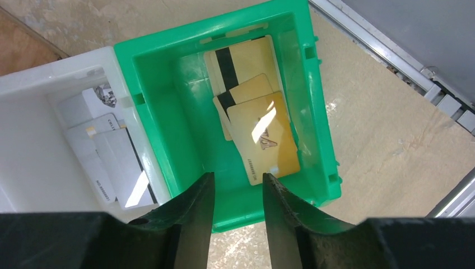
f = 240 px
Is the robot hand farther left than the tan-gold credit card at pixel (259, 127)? yes
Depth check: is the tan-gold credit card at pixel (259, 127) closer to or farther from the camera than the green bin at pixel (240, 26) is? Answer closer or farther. farther
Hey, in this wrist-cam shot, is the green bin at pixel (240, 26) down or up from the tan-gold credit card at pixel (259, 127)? up
